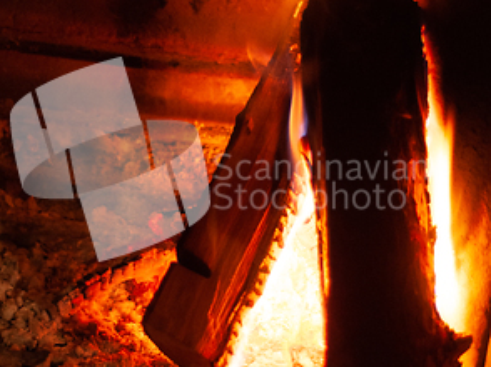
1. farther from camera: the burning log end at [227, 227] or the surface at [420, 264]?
The burning log end at [227, 227].
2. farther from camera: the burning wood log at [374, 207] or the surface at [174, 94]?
The surface at [174, 94].
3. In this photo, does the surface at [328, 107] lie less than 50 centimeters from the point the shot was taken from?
Yep.
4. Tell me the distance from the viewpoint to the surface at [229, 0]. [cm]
~56.3 centimeters.
